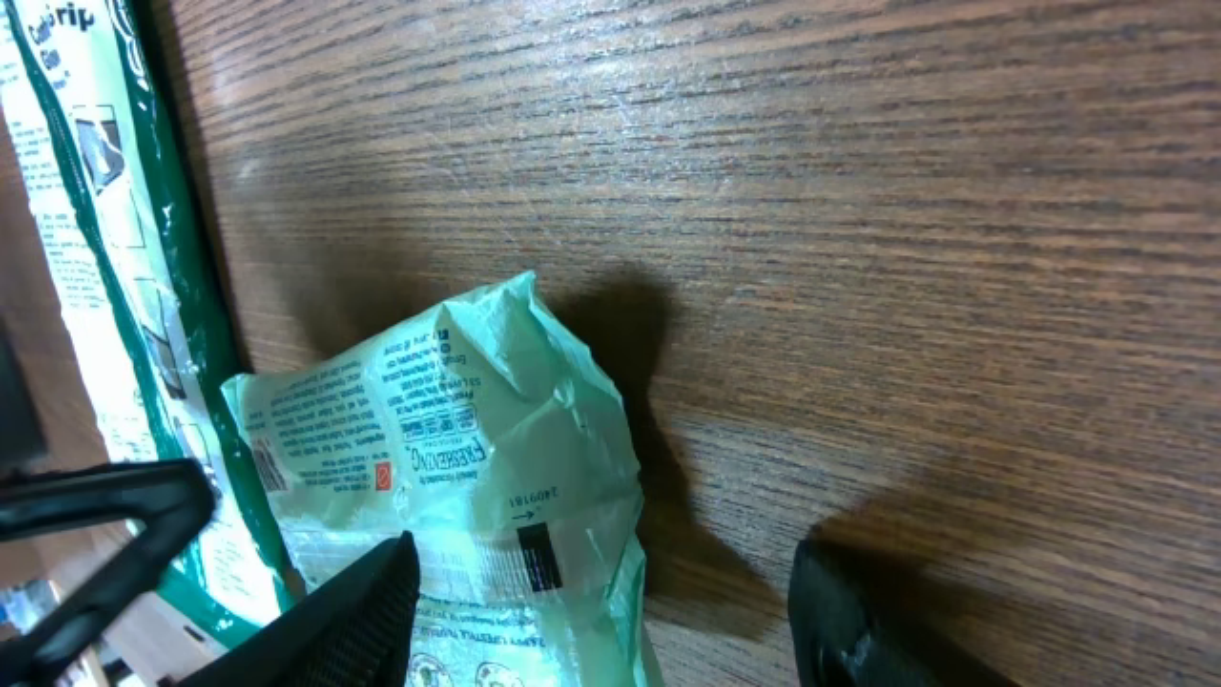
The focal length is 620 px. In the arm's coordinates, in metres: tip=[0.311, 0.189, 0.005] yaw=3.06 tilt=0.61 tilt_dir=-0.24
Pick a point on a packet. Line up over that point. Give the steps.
Packet: pixel (447, 436)
Spot straight below the gripper: (620, 552)
Offset right in the picture: about -0.025 m
Offset up in the picture: about 0.017 m
Picture right, in the arm's axes = (cos(yaw), sin(yaw)) = (cos(3.06), sin(3.06)) = (-0.997, 0.082)
Picture up, in the arm's axes = (-sin(yaw), cos(yaw)) = (-0.082, -0.997)
Move = offset right * picture right + offset up * picture up = -0.025 * (-0.997, 0.082) + 0.017 * (-0.082, -0.997) = (0.024, -0.019) m
Goal = tip + move = (0.311, 0.189) + (0.024, -0.019) = (0.335, 0.170) m
Distance to move = sqrt(0.024^2 + (-0.019)^2) = 0.031 m
Already lined up (within 0.02 m)? 0.031 >= 0.02, so no
